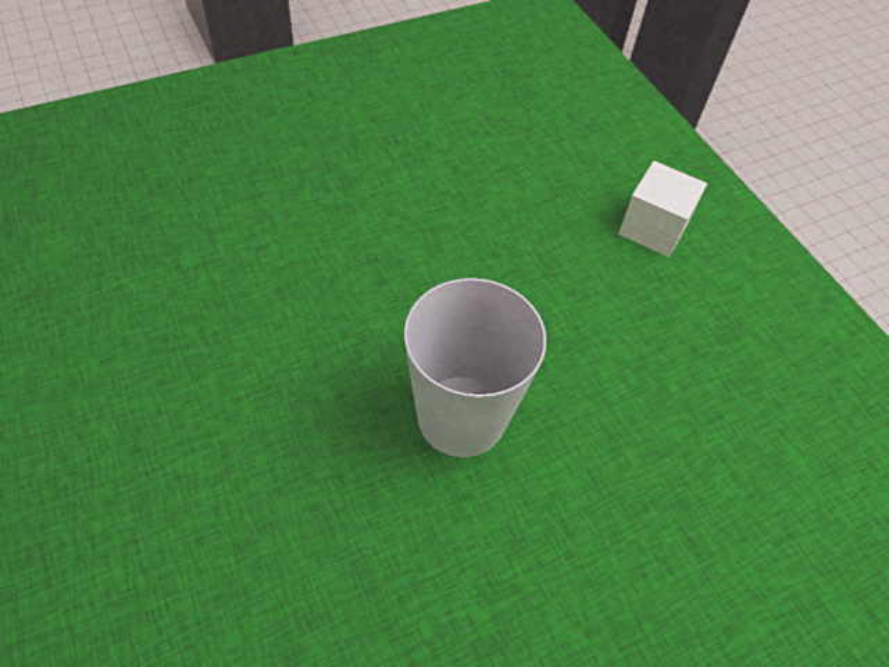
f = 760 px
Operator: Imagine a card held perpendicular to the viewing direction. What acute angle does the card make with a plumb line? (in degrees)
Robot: 56 degrees
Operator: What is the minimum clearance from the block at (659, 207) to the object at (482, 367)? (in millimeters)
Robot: 201 millimeters
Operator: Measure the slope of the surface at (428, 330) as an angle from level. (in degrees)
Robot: 84 degrees
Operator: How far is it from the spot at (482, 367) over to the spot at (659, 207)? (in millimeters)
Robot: 215 millimeters
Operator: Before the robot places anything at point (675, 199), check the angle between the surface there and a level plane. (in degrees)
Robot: 0 degrees
